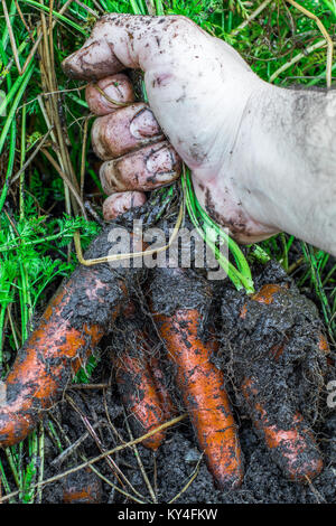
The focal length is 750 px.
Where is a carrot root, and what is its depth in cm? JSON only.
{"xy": [274, 437], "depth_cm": 44.2}
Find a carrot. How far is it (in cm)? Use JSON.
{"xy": [199, 378], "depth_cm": 45.3}
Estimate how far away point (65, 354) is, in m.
0.433
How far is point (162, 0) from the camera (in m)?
0.455
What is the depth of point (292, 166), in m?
0.390
